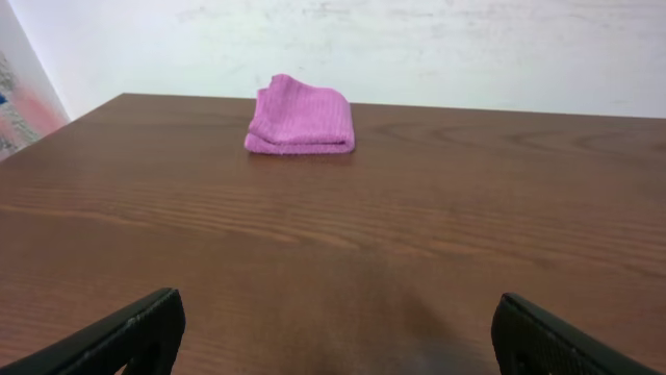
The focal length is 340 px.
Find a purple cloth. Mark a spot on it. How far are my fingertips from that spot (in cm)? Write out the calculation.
Where the fingertips would meet: pixel (331, 307), depth ≈ 9.5 cm
Purple cloth: pixel (302, 121), depth ≈ 48.5 cm
Ahead = object depth − fingertip depth = 48.5 − 9.5 = 39.0 cm
Right of the fingertips ≈ -4.6 cm
Down from the fingertips ≈ -12.9 cm
Total distance = √(ahead² + right² + down²) = √(39.0² + (-4.6)² + (-12.9)²) = 41.3 cm
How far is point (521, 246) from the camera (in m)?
0.326
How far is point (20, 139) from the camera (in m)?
0.730
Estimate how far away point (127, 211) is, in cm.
37.9
